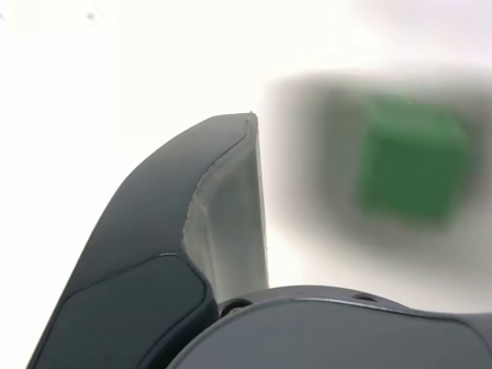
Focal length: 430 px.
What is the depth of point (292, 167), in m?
0.233
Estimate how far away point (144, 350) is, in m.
0.060
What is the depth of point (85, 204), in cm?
28.1
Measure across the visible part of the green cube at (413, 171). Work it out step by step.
Real size ~ 5.4 cm
Endpoints: (411, 215), (417, 103)
Size in the image = sqrt((417 - 411)**2 + (215 - 103)**2) = 112 px
